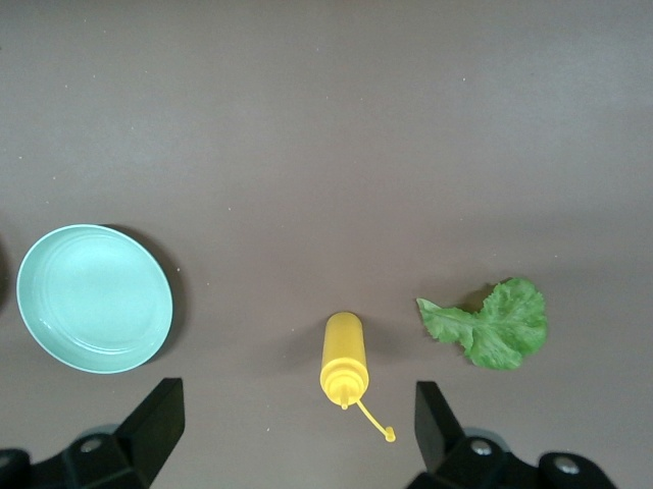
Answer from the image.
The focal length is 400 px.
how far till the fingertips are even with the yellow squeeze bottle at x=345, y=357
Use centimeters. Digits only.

21.5

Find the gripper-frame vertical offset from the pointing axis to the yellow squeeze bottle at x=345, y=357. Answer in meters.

down 0.075

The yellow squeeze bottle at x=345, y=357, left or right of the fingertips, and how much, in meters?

right 0.029

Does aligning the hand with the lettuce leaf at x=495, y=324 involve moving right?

yes

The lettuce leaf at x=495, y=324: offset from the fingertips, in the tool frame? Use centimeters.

right 22.4; down 7.7; forward 32.3

